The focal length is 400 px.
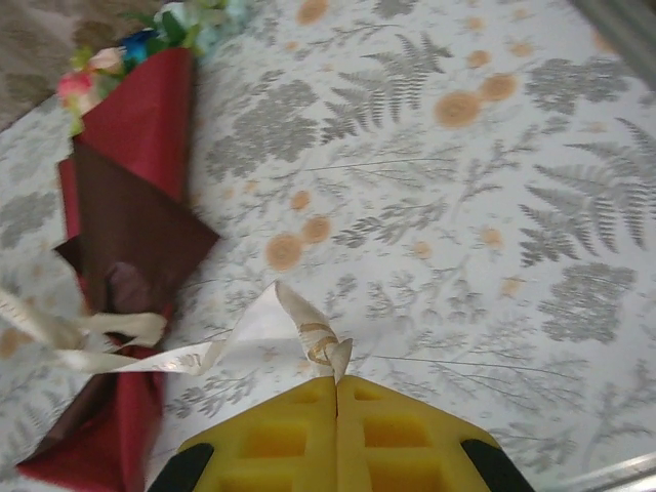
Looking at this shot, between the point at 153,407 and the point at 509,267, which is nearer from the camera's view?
the point at 509,267

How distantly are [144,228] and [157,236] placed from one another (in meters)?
0.014

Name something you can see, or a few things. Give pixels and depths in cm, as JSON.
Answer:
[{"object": "bouquet", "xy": [132, 195], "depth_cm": 39.1}]

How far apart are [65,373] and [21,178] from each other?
337mm

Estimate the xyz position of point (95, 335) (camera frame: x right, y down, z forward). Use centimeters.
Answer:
(-24.2, 9.3, 40.8)

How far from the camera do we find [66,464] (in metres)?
0.331

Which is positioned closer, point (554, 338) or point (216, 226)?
point (554, 338)

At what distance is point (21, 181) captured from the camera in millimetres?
609

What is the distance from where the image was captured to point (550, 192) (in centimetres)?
32.7

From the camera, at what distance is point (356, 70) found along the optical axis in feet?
1.427

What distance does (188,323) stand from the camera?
0.421 m

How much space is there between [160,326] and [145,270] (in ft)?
0.181

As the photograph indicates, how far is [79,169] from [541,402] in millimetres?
473

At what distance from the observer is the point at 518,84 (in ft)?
1.192

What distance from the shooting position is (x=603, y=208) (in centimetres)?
30.9

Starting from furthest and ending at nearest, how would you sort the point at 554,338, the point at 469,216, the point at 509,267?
the point at 469,216 > the point at 509,267 > the point at 554,338

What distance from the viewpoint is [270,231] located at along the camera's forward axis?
417mm

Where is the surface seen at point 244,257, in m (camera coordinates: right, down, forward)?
(-0.090, 0.013, 0.419)
